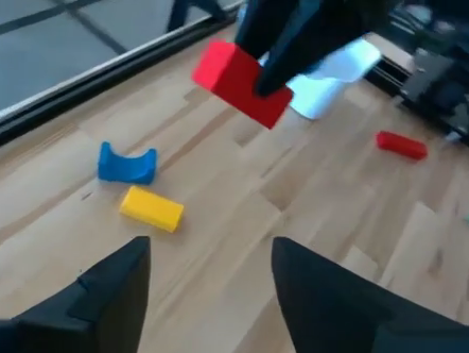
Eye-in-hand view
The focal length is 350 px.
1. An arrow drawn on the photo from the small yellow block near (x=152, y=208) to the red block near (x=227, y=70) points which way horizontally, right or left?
Right
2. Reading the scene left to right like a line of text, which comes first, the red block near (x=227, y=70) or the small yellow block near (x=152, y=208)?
The small yellow block
